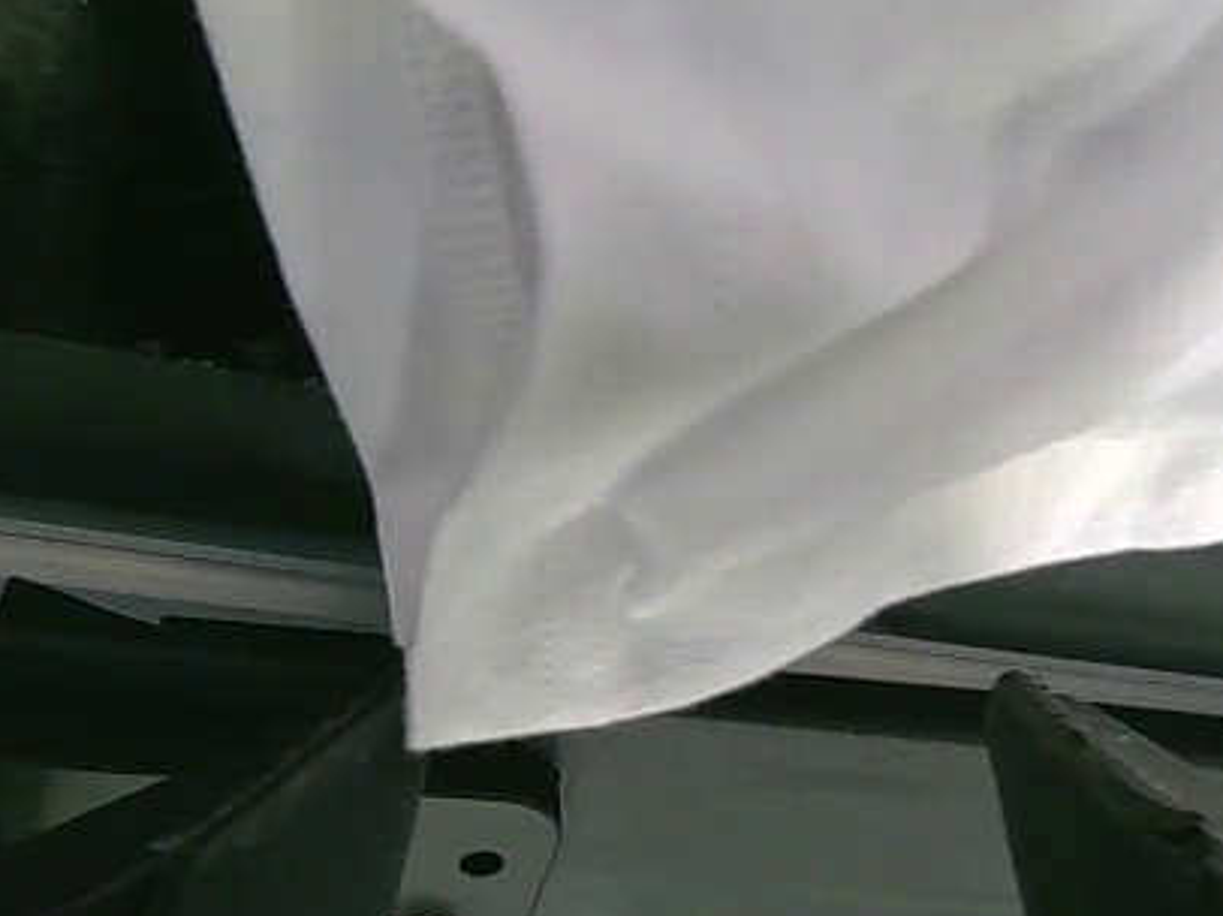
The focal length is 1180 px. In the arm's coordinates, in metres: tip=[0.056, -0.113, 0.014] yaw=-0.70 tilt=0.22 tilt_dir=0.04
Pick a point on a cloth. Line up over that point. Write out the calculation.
Cloth: at (811, 227)
Where the gripper would land: (693, 658)
Offset right in the image ~ 0.009 m
Offset up in the image ~ 0.067 m
Image right, in the arm's axes = (cos(yaw), sin(yaw)) = (cos(-0.70), sin(-0.70)) = (0.765, -0.644)
Image up, in the arm's axes = (-sin(yaw), cos(yaw)) = (0.644, 0.765)
Move = offset right * image right + offset up * image up = 0.009 * (0.765, -0.644) + 0.067 * (0.644, 0.765) = (0.050, 0.045) m
Goal = tip + move = (0.056, -0.113) + (0.050, 0.045) = (0.106, -0.068) m
Distance to move = sqrt(0.050**2 + 0.045**2) = 0.067 m
Lined up before the move (within 0.02 m)? 0.067 >= 0.02, so no
